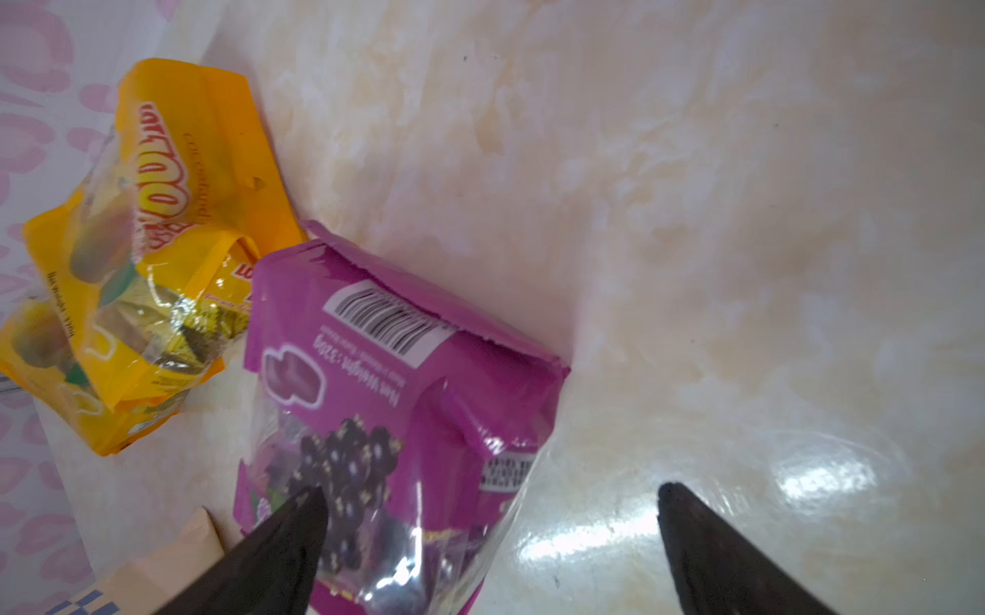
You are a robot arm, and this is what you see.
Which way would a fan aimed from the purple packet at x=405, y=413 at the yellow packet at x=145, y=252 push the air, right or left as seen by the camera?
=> left
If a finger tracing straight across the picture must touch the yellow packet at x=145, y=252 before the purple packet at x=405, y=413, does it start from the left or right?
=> left
